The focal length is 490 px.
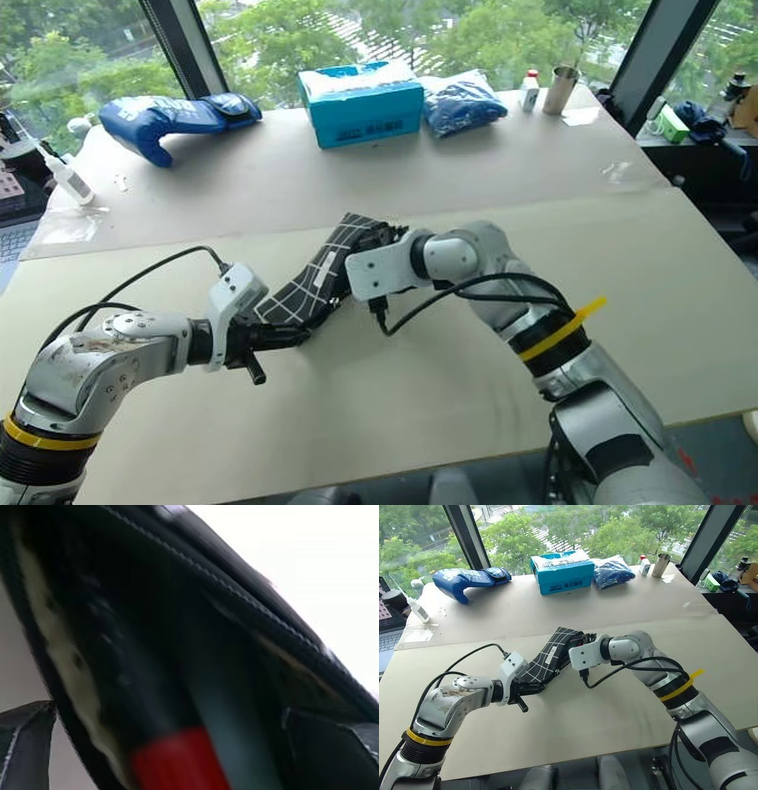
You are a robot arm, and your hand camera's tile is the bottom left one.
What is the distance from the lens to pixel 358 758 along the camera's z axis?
7.7 centimetres

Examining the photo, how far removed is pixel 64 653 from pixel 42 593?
13 millimetres

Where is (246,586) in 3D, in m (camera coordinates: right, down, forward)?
(0.010, -0.011, 0.089)

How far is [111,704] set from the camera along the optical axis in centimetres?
9.2

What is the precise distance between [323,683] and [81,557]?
0.173 feet

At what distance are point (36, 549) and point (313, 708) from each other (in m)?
0.064

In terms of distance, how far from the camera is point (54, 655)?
99 millimetres

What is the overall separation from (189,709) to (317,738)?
24 mm

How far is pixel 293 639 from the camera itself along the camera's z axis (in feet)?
0.287

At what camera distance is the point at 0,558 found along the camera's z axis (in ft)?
0.321

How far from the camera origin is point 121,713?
0.298ft

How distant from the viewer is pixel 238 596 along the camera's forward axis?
8.6 cm

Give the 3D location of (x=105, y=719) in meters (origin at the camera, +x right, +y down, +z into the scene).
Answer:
(-0.017, 0.014, 0.095)

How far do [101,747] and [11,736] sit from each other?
0.086ft

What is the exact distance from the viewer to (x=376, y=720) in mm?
87

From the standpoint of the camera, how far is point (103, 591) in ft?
0.319

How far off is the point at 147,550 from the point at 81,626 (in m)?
0.022

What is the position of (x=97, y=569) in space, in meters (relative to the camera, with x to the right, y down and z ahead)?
(-0.019, -0.016, 0.098)
